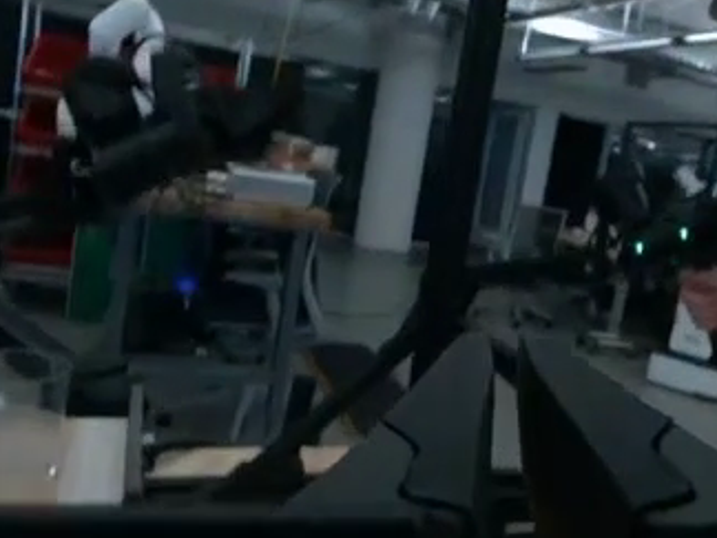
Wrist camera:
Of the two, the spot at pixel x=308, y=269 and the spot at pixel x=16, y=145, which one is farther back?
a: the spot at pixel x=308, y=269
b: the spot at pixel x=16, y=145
b
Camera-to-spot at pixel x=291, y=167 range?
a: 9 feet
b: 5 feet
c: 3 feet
a
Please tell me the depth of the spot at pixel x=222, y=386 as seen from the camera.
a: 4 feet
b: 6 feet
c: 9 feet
c
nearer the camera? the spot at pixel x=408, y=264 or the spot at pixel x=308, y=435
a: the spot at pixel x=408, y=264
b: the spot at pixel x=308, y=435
b
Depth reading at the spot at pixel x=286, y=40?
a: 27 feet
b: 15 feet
b
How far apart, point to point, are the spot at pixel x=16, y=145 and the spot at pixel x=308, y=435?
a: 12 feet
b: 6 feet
a
